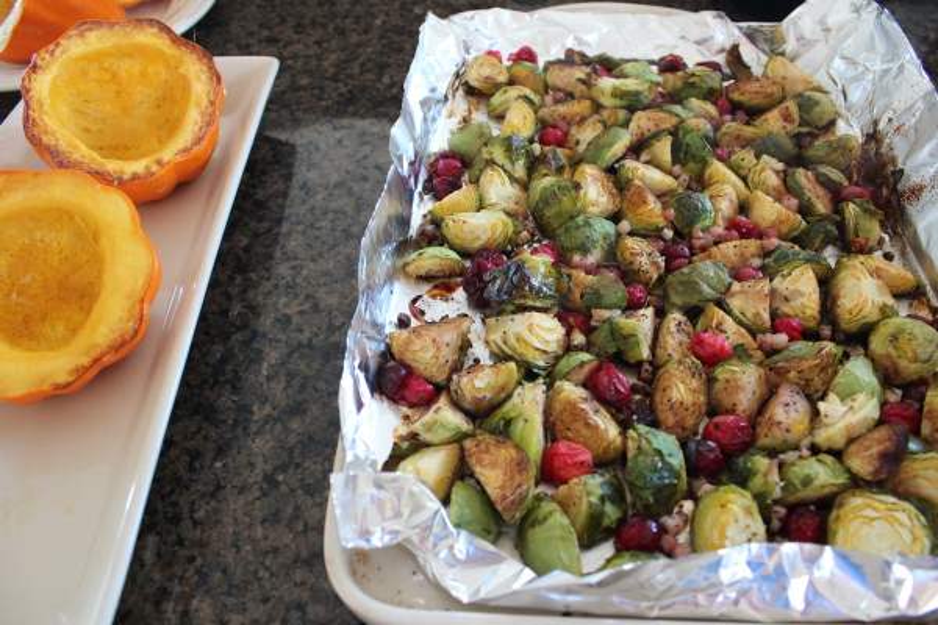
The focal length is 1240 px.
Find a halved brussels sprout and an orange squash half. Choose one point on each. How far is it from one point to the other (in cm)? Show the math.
Halved brussels sprout: pixel (877, 525), depth ~ 49.3 cm
Orange squash half: pixel (125, 105), depth ~ 64.6 cm
Difference in the image plane ~ 39.2 cm
Depth difference = 64.6 - 49.3 = 15.3 cm
Total distance = sqrt(difference in the image plane**2 + depth difference**2) = sqrt(39.2**2 + 15.3**2) = 42.1 cm
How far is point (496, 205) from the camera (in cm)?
63.7
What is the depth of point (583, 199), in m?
0.631
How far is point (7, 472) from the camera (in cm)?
53.8
